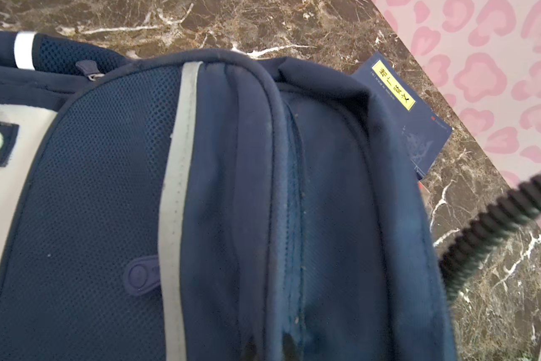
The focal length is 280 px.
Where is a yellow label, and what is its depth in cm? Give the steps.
Position in the image: (378, 67)
Edges: (375, 63), (411, 106)
Apparent size = √((411 − 375)² + (106 − 63)²) = 56 px
Physical size ≈ 9.4 cm
Depth = focal length × physical size ÷ apparent size = 280 × 9.4 ÷ 56 = 47.0 cm
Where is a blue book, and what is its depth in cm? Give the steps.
Position in the image: (426, 132)
Edges: (372, 55), (437, 156)
Apparent size = √((437 − 372)² + (156 − 55)²) = 120 px
Physical size ≈ 19.3 cm
Depth = focal length × physical size ÷ apparent size = 280 × 19.3 ÷ 120 = 45.0 cm
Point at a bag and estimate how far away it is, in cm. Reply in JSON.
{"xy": [143, 221], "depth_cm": 13.3}
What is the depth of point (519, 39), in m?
0.502
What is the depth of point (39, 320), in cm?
12.7
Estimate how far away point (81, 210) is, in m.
0.141
